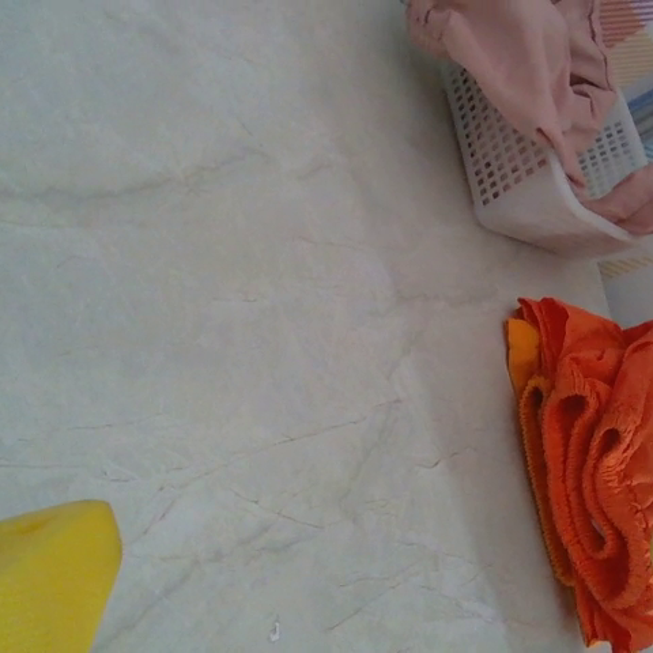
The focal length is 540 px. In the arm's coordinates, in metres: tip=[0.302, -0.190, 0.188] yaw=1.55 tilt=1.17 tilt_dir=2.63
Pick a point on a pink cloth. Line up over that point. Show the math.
Pink cloth: pixel (535, 53)
Going straight down, the gripper lands at: (46, 575)
Error right in the picture ≈ 0.198 m
Error up in the picture ≈ 0.361 m
Picture right, in the arm's axes = (cos(yaw), sin(yaw)) = (cos(1.55), sin(1.55)) = (0.021, 1.000)
Picture up, in the arm's axes = (-sin(yaw), cos(yaw)) = (-1.000, 0.021)
Move = error right × picture right + error up × picture up = 0.198 × (0.021, 1.000) + 0.361 × (-1.000, 0.021) = (-0.357, 0.206) m
New position = tip + move = (0.302, -0.190) + (-0.357, 0.206) = (-0.055, 0.016) m
Distance to move = √((-0.357)² + 0.206²) = 0.412 m
Already lined up (within 0.02 m)? 0.412 ≥ 0.02, so no
